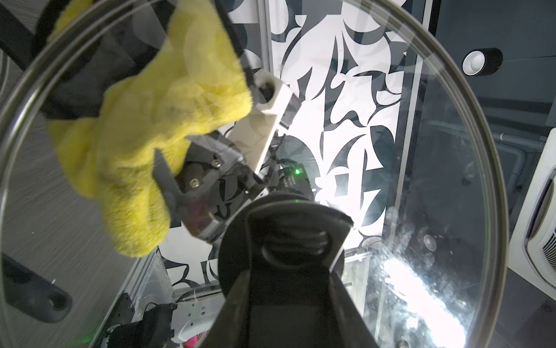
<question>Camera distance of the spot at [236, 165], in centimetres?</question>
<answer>16.3 cm from the camera.</answer>
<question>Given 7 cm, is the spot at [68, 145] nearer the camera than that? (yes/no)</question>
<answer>No.</answer>
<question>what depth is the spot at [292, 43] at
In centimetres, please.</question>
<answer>60.0 cm or so.</answer>
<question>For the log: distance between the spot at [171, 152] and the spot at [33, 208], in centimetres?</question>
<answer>Just about 41.0 cm.</answer>
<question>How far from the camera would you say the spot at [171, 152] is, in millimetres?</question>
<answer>Roughly 132 mm.</answer>
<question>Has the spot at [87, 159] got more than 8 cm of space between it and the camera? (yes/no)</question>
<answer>Yes.</answer>
